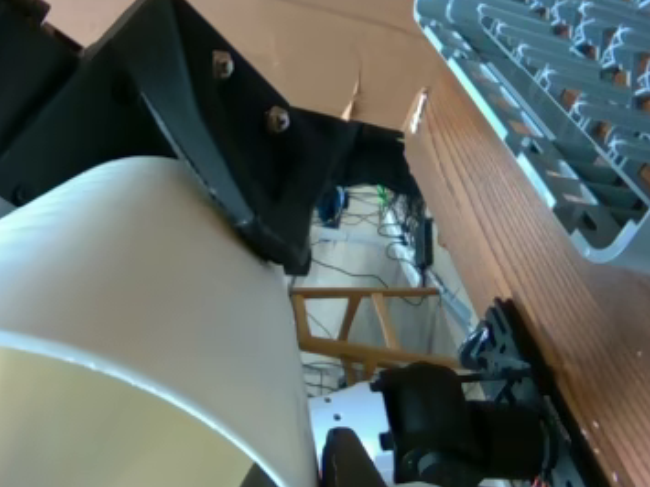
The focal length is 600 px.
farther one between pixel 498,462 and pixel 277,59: Pixel 277,59
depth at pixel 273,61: 845 mm
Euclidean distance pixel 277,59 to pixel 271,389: 818 mm
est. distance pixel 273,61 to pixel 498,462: 609 mm
